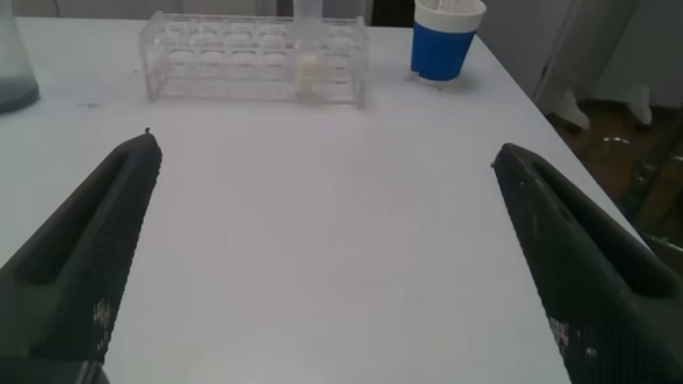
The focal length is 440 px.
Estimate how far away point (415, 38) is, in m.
0.515
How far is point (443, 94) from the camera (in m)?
0.511
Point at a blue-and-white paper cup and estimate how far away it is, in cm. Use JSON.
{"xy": [446, 26], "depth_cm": 47.8}
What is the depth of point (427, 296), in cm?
29.9
